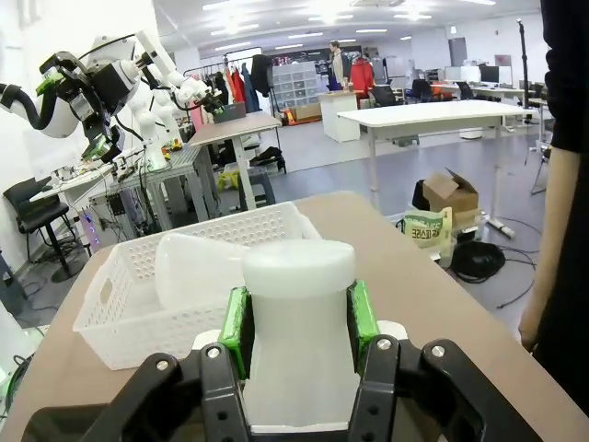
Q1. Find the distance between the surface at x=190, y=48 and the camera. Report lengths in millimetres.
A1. 5260 millimetres

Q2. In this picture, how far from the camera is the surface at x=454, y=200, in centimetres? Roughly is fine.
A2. 184 centimetres

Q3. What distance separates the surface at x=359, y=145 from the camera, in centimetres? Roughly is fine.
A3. 490 centimetres

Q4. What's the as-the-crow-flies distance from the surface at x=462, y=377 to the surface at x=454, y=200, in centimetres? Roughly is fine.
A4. 199 centimetres

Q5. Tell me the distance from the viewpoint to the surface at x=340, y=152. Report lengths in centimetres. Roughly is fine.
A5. 472 centimetres

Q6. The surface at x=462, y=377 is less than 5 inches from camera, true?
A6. Yes

